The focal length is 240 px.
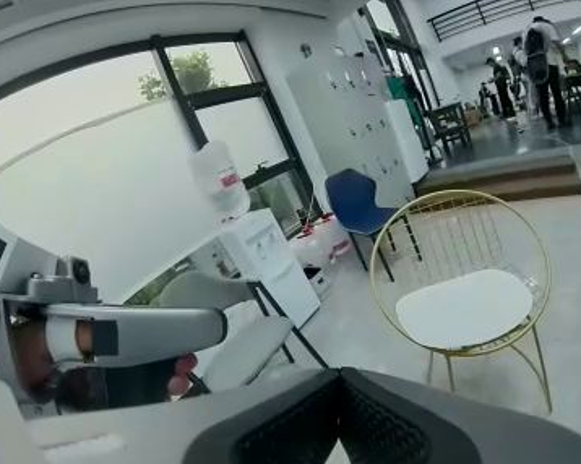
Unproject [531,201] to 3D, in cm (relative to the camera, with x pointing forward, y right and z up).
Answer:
(152.7, 208.0, 31.9)

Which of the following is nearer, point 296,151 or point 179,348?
point 179,348

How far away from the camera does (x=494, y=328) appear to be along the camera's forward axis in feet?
1.494

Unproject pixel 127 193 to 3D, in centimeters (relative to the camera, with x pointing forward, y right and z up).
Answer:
(173.1, -121.2, 29.1)

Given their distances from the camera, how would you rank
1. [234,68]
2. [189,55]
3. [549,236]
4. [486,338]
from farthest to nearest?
1. [234,68]
2. [189,55]
3. [549,236]
4. [486,338]

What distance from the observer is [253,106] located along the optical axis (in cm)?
235.9

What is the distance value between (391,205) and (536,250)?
1.446 m

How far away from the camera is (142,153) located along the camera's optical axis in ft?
5.896

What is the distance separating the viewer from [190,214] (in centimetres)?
199.6

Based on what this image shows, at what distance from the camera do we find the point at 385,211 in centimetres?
177.8

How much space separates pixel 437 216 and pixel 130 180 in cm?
270.3

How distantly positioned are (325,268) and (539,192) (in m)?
2.069

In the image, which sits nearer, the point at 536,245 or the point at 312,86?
the point at 536,245

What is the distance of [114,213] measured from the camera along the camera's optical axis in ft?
5.483

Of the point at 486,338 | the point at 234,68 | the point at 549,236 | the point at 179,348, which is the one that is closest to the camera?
the point at 179,348

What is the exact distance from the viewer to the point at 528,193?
62.02 inches

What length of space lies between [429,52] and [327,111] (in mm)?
4795

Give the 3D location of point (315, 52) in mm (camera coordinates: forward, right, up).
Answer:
(1931, 159, 1581)

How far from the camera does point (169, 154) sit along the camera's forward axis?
1913 millimetres

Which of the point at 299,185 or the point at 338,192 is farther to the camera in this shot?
the point at 299,185

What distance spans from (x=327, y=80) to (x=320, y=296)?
5.916 feet

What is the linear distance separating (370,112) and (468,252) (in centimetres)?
165.6

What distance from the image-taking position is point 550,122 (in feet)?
7.181
